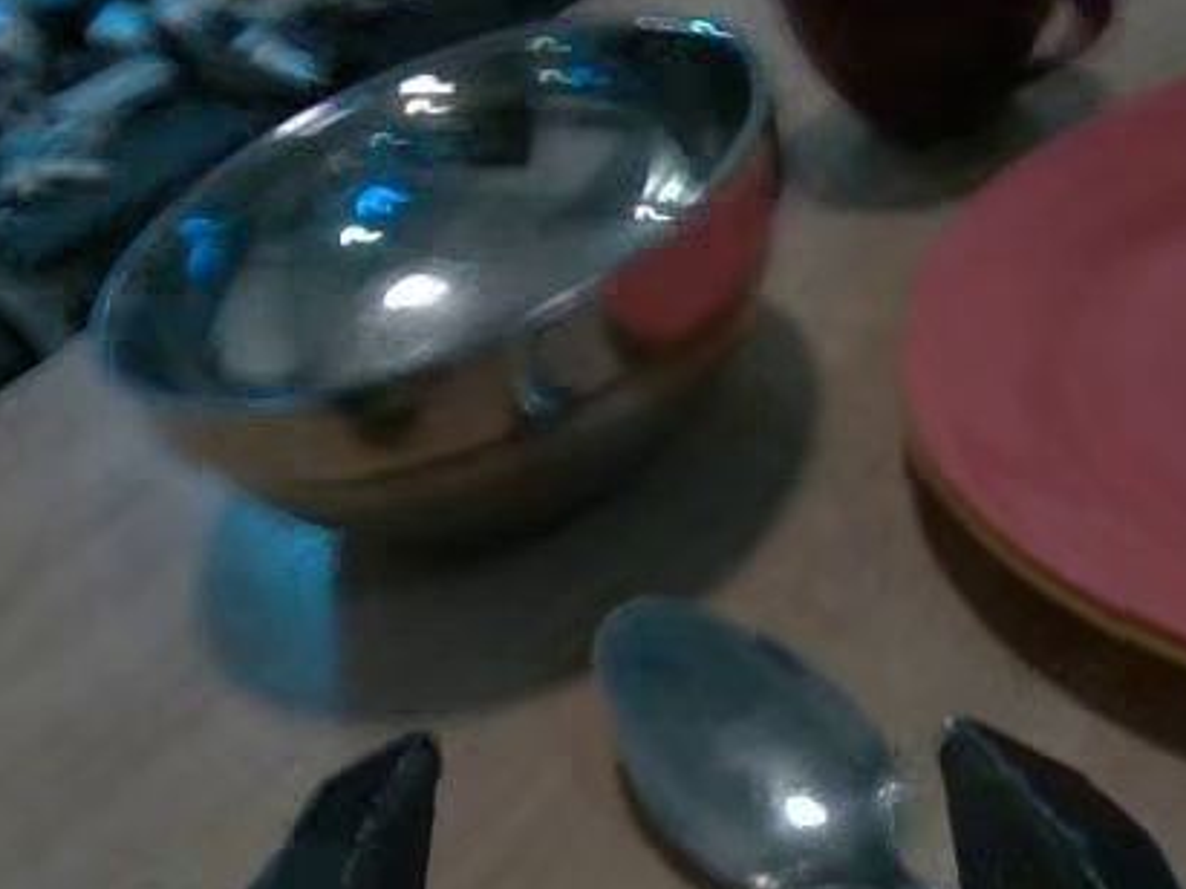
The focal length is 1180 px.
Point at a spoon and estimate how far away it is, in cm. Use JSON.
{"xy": [760, 769], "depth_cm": 19.8}
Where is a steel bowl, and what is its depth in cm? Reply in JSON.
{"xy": [497, 272], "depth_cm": 32.2}
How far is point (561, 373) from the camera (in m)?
0.225
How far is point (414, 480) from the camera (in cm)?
24.2
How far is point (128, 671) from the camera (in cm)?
29.5
